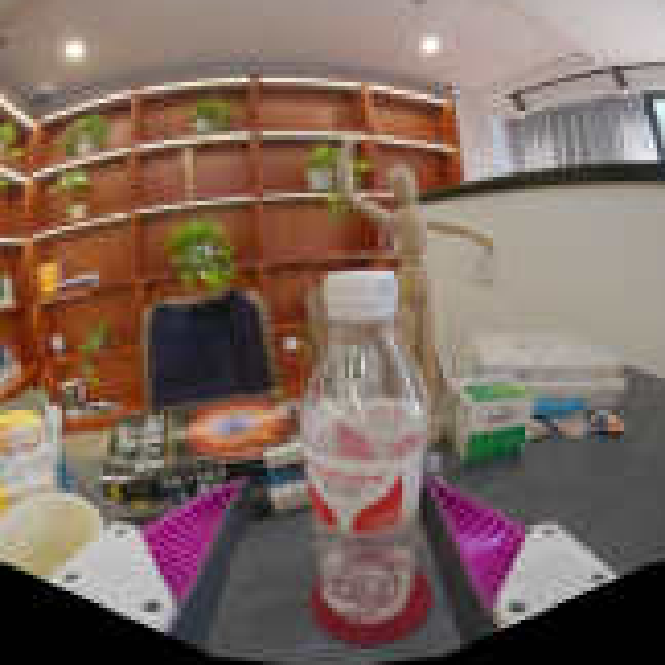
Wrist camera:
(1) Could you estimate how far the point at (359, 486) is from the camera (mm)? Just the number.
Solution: 142
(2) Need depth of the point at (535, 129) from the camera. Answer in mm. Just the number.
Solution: 2410
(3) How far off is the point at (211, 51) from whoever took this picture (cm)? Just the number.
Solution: 162.3
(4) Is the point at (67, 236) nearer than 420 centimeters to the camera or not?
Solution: Yep.
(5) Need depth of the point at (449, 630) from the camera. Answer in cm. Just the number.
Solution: 16.5
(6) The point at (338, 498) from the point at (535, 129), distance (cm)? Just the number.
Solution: 345.7
